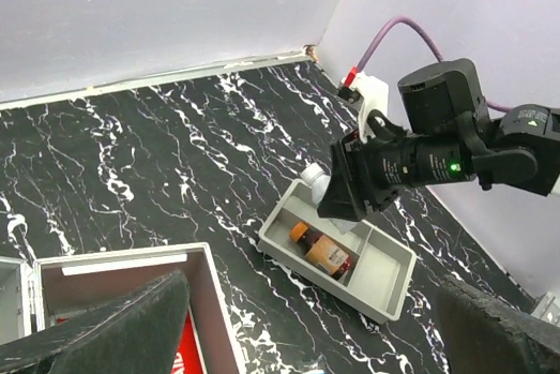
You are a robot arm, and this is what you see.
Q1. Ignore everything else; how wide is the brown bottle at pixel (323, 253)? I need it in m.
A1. Approx. 0.046m.

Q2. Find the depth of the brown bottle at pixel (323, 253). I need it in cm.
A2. Approx. 60.1cm.

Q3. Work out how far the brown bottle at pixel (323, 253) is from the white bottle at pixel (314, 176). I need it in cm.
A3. Approx. 11.4cm.

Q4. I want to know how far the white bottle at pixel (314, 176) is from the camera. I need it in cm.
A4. Approx. 55.9cm.

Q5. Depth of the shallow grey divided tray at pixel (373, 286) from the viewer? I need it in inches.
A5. Approx. 26.0in.

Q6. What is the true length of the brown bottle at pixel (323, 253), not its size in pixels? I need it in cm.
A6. Approx. 9.9cm.

